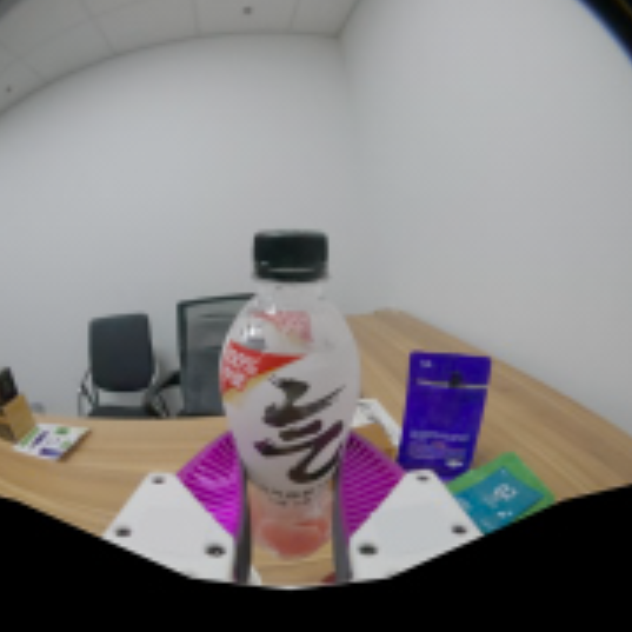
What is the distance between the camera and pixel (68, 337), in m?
Somewhere near 1.45 m.

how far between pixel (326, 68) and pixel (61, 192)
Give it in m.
It comes to 1.85 m.

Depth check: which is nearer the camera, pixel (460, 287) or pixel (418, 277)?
That would be pixel (460, 287).

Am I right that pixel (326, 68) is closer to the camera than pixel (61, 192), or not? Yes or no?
No

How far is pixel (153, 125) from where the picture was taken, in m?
Pixel (153, 125) sits about 1.35 m away.

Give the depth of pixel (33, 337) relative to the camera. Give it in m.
The camera is 1.37 m from pixel (33, 337).

